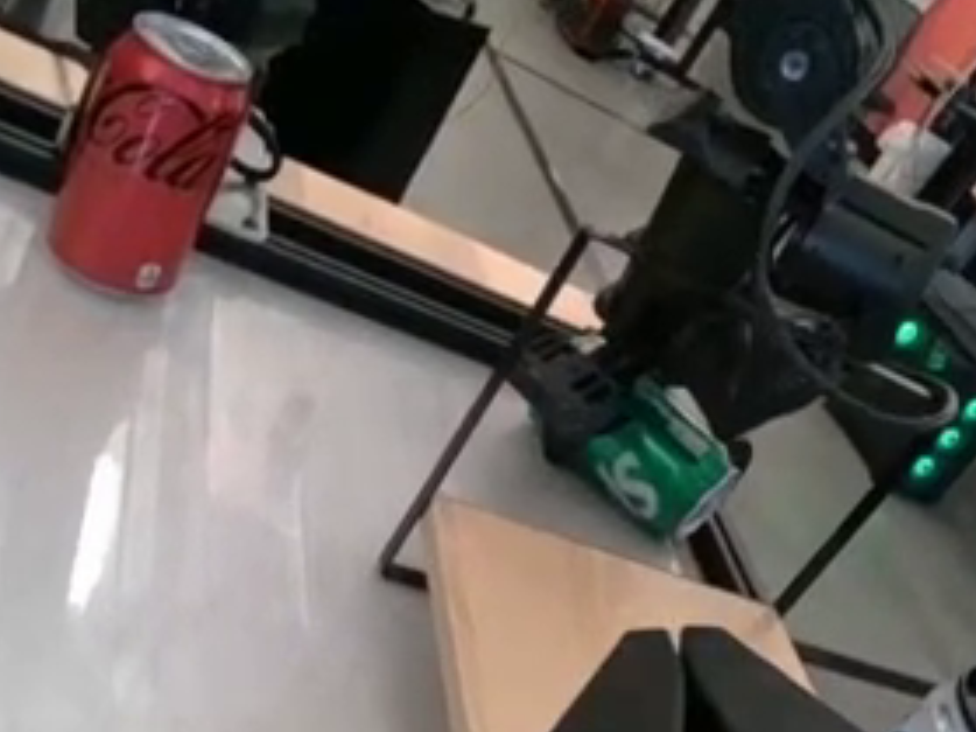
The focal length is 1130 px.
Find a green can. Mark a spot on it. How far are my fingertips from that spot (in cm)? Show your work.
Where the fingertips would meet: pixel (663, 689), depth ≈ 10.9 cm
Green can: pixel (655, 464), depth ≈ 62.5 cm
Ahead = object depth − fingertip depth = 62.5 − 10.9 = 51.6 cm
Right of the fingertips ≈ 4.6 cm
Down from the fingertips ≈ -3.6 cm
Distance = √(ahead² + right² + down²) = √(51.6² + 4.6² + (-3.6)²) = 51.9 cm
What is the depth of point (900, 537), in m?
3.31
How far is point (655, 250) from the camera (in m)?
0.56
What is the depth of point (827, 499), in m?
3.31
